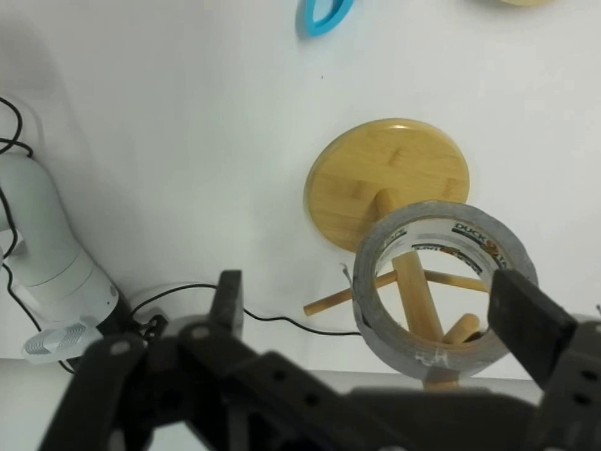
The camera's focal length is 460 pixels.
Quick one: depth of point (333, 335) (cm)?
63.4 cm.
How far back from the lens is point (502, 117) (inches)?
17.4 in.
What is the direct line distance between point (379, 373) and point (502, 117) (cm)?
41.4 cm.
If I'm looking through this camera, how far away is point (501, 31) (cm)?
39.4 cm.
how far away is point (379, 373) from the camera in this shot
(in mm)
692 mm.
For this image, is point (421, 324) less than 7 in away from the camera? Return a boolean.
False
